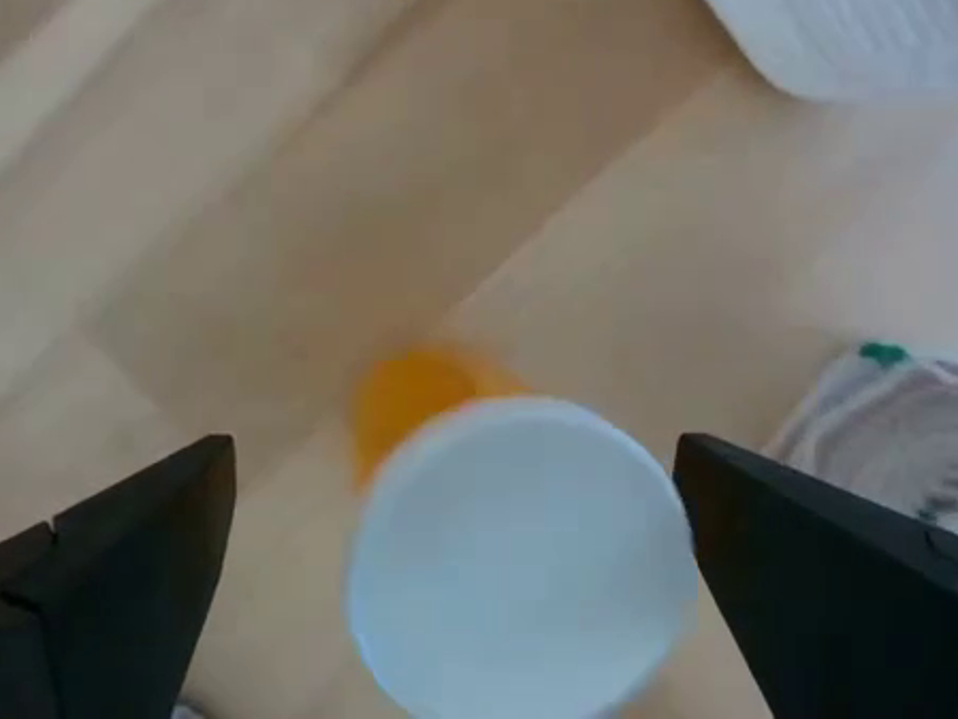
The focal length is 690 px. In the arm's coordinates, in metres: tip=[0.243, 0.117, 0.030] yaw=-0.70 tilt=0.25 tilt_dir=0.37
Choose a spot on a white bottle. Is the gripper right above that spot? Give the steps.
White bottle: pixel (519, 560)
Where the gripper would land: (443, 461)
Gap right in the picture ≈ 0.003 m
Gap up in the picture ≈ -0.002 m
Picture right, in the arm's axes = (cos(yaw), sin(yaw)) = (cos(-0.70), sin(-0.70)) = (0.765, -0.644)
Picture up, in the arm's axes = (-sin(yaw), cos(yaw)) = (0.644, 0.765)
Move = gap right · picture right + gap up · picture up = 0.003 · (0.765, -0.644) + (-0.002) · (0.644, 0.765) = (0.001, -0.003) m
New position = tip + move = (0.243, 0.117) + (0.001, -0.003) = (0.244, 0.114) m
Distance to move = √(0.001² + (-0.003)²) = 0.003 m
Lined up (within 0.02 m)? 0.003 < 0.02, so yes
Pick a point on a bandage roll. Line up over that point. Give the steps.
Bandage roll: pixel (941, 432)
Where the gripper would land: (443, 461)
Gap right in the picture ≈ 0.112 m
Gap up in the picture ≈ -0.005 m, ignoring height (the point only appears above the landing spot because of the viewpoint)
Picture right, in the arm's axes = (cos(yaw), sin(yaw)) = (cos(-0.70), sin(-0.70)) = (0.765, -0.644)
Picture up, in the arm's axes = (-sin(yaw), cos(yaw)) = (0.644, 0.765)
Move = gap right · picture right + gap up · picture up = 0.112 · (0.765, -0.644) + (-0.005) · (0.644, 0.765) = (0.082, -0.076) m
New position = tip + move = (0.243, 0.117) + (0.082, -0.076) = (0.325, 0.041) m
Distance to move = √(0.082² + (-0.076)²) = 0.112 m
Lined up before the move (within 0.02 m)? 0.112 ≥ 0.02, so no
